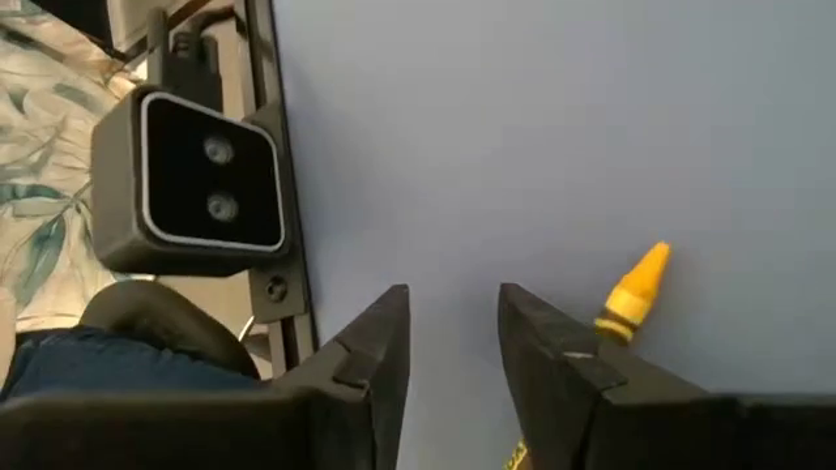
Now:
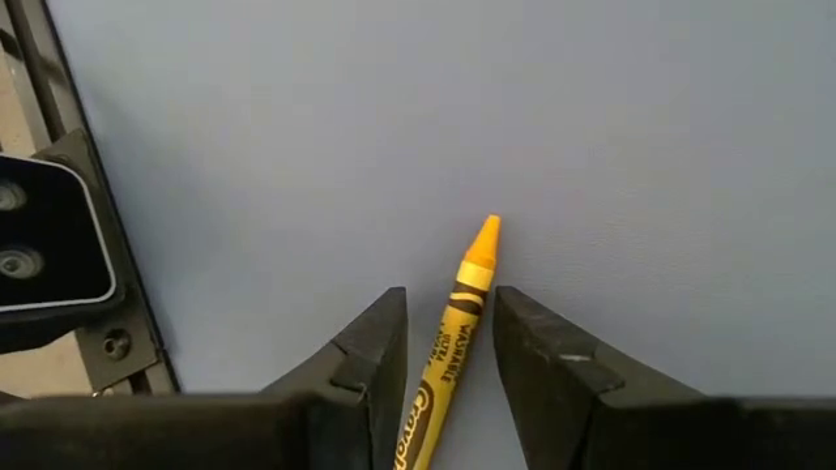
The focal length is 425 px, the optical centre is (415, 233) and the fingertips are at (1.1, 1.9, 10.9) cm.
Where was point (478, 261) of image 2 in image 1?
[635, 290]
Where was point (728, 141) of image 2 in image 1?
out of view
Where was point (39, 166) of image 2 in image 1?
[248, 129]
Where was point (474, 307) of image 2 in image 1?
[621, 335]
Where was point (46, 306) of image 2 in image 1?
[234, 246]
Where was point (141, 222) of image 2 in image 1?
[309, 188]
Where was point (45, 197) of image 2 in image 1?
[245, 155]
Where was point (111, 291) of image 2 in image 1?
[280, 243]
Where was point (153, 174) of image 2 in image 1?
[326, 146]
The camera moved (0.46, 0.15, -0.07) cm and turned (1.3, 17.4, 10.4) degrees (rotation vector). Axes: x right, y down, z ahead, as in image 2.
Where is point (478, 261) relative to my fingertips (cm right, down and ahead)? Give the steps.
Same point in image 1: (635, 290)
Lens distortion: small
With the camera's turn undone = (635, 290) rotated by (-1.3, -17.4, -10.4) degrees = (497, 268)
Parallax in x = 497 - 478 = 19 px
Pixels from centre = 497 - 415 = 82 px
Depth = (focal length * move right - pixels from centre * move ahead) / parallax = (425 * 0.46 - 82 * (-0.07)) / 19 = (195.5 - (-5.74)) / 19 = 201.24 / 19 = 10.6 cm
Right of the camera = (x - centre x) * depth / focal length = (478 - 415) * 10.6 / 425 = 1.6 cm
Down from the camera = (y - centre y) * depth / focal length = (261 - 233) * 10.6 / 425 = 0.7 cm
From the fingertips = (right, down, depth) - fingertips = (1.6, 0.7, 10.6) - (1.1, 1.9, 10.9) = (0.5, -1.2, -0.3) cm
Between the fingers? maybe
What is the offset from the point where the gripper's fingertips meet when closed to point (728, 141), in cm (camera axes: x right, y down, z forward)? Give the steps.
Same point in image 1: out of view, so can't triangulate
Depth by eye: about 10.1 cm
Right of the camera = (x - centre x) * depth / focal length = (728 - 415) * 10.1 / 425 = 7.4 cm
Down from the camera = (y - centre y) * depth / focal length = (141 - 233) * 10.1 / 425 = -2.2 cm
From the fingertips = (right, down, depth) - fingertips = (7.4, -2.2, 10.1) - (1.1, 1.9, 10.9) = (6.3, -4.1, -0.8) cm
Between the fingers? no
